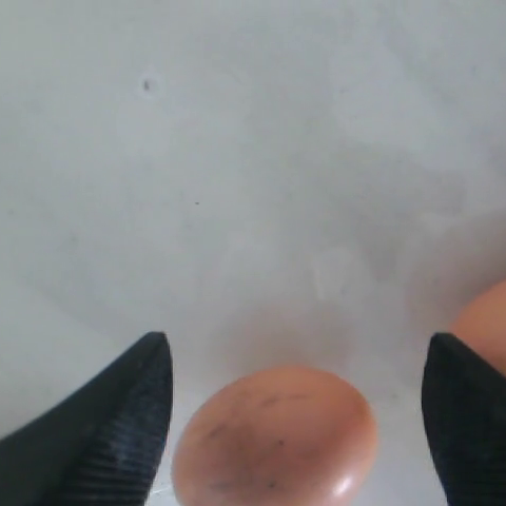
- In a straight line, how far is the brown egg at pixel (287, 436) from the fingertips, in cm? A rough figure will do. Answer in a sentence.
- The Euclidean distance from the gripper fingertips to the brown egg at pixel (287, 436) is 2cm.
